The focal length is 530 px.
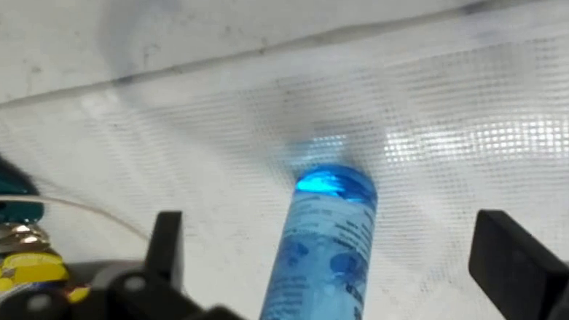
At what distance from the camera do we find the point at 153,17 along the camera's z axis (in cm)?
17.0

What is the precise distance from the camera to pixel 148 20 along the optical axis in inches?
6.75

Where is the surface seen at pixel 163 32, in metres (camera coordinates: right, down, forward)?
(-0.040, -0.042, 0.173)

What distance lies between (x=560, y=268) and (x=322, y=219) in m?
0.073

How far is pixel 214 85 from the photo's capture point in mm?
185

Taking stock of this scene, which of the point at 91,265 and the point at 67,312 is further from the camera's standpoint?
the point at 91,265

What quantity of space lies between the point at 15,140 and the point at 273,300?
0.475 feet

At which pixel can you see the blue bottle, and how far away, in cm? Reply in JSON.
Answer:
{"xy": [322, 256], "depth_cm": 17.4}

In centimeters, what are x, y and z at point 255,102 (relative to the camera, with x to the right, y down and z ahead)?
(-1.0, -2.0, 18.6)

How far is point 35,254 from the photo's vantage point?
291mm

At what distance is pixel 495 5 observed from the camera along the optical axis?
0.146 meters

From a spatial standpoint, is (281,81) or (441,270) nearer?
(281,81)

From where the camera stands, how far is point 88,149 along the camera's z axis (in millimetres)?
223

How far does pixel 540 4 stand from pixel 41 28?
15.6 centimetres

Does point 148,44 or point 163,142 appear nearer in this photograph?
point 148,44

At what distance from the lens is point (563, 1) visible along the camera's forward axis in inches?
5.61

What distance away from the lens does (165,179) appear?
0.227m

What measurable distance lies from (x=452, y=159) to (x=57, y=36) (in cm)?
14.3
